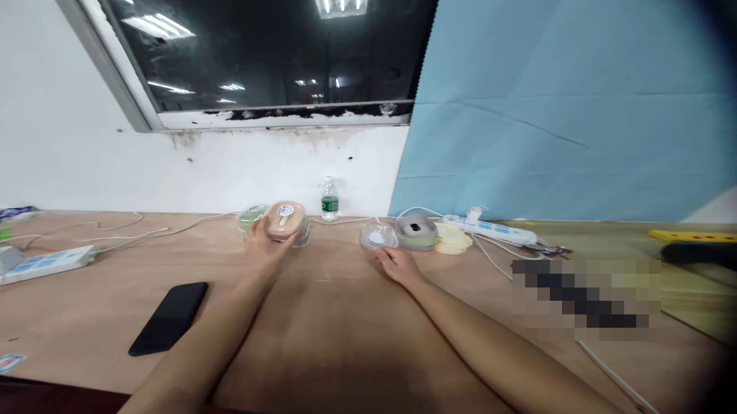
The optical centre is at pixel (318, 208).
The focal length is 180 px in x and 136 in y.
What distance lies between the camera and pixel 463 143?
54.0 cm

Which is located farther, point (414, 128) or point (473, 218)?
point (473, 218)

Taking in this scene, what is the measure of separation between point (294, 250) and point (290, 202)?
208mm

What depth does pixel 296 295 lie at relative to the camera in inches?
15.81

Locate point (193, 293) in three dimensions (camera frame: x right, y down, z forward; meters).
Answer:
(-0.278, 0.251, 0.406)

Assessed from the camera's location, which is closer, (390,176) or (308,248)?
(308,248)

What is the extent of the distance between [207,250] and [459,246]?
73.1 centimetres

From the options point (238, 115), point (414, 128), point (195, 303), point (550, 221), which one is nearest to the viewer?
point (195, 303)

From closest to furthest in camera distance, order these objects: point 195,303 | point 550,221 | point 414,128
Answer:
point 195,303, point 414,128, point 550,221

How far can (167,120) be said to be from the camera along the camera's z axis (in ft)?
2.078

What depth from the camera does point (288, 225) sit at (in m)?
0.457

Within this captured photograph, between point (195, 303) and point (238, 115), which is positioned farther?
point (238, 115)

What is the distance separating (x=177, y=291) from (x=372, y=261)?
47.4cm

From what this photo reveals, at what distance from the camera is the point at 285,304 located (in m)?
0.382

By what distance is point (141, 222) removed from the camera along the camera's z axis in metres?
0.779

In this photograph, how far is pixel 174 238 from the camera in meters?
0.635

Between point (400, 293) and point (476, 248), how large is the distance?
0.317 m

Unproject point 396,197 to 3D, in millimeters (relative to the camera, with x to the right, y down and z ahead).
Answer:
(287, -48, 668)

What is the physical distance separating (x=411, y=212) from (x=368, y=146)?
0.364 m

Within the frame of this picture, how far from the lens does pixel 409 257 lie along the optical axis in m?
0.401

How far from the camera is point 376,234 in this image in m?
0.542

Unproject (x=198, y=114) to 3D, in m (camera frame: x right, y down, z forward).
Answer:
(-0.393, -0.403, 0.599)

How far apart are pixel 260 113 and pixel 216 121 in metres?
0.160
